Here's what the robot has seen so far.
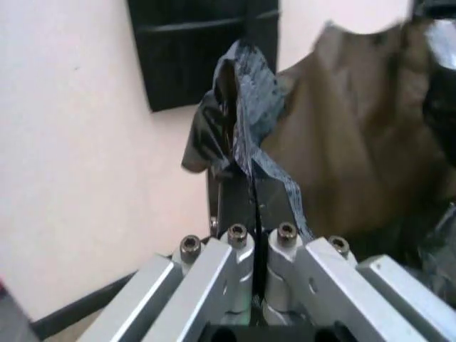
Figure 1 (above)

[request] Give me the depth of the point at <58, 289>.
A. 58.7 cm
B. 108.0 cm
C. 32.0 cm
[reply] A.
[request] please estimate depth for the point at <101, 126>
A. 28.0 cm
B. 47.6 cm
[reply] B.
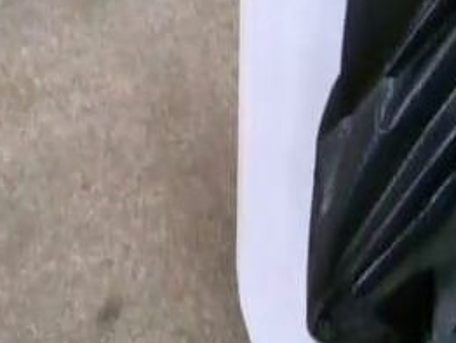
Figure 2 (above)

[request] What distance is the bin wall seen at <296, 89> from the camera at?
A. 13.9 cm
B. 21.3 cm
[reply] B.
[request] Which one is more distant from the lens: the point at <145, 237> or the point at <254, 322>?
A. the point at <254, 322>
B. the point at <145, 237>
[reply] B.
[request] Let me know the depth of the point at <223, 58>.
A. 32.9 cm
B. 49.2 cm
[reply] B.
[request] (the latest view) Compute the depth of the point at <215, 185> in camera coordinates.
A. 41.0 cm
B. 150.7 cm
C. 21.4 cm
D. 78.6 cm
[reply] A.
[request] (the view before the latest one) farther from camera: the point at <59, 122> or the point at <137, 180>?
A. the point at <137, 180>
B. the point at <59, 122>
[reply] A.
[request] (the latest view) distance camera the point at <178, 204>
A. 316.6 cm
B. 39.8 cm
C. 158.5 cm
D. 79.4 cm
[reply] B.
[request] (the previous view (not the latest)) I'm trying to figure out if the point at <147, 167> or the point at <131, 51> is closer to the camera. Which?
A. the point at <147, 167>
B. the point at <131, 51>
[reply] B.
